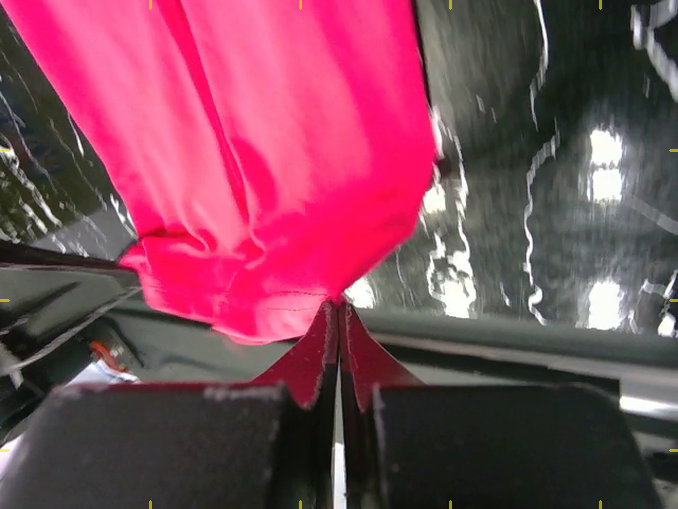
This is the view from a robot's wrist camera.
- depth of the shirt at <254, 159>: 199 mm
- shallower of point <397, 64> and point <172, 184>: Point <397, 64>
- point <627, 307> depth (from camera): 169 mm
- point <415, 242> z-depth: 198 mm
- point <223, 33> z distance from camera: 170 mm
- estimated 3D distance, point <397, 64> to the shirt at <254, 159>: 82 mm
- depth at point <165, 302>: 264 mm
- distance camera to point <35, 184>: 338 mm
